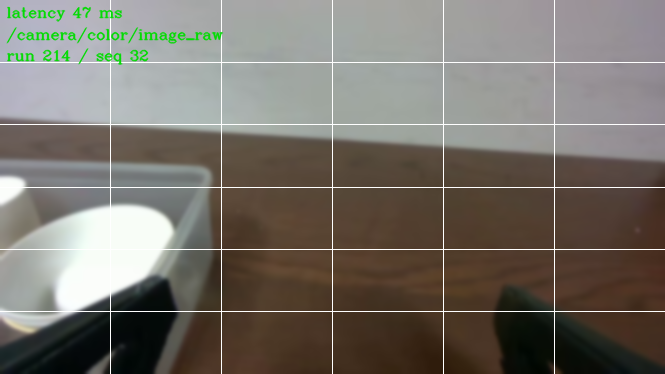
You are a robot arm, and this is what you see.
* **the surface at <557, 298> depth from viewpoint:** 318 mm
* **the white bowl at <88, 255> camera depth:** 276 mm
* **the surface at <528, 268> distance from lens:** 351 mm
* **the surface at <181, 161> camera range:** 525 mm
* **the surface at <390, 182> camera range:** 493 mm
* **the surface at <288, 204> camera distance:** 436 mm
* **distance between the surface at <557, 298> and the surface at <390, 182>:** 244 mm
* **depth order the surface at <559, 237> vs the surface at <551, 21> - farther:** The surface at <551, 21>
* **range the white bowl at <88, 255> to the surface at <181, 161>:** 268 mm
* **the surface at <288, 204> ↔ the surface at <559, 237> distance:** 331 mm
